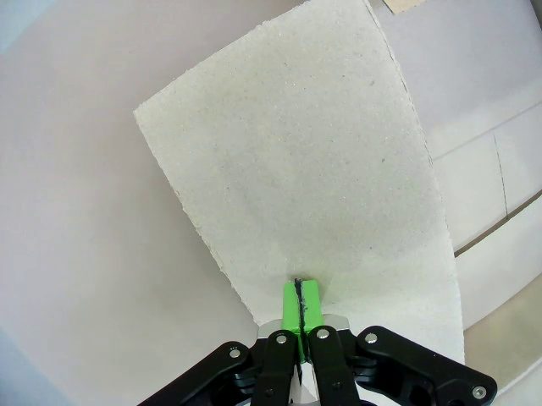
is point (127, 216) further away than 10 centimeters from cam
Return JSON.
=> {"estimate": true}
Does point (428, 71) sit beyond the 30 centimeters mark from the camera? Return JSON.
=> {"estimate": false}
closer one? point (179, 252) / point (28, 374)
Return JSON.
=> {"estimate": "point (179, 252)"}
What's the distance from my viewpoint to point (371, 112) (cm)? Return JSON.
=> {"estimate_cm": 11.5}
From where the camera stands, is point (125, 182) or point (270, 144) closer? Return JSON.
=> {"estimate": "point (270, 144)"}
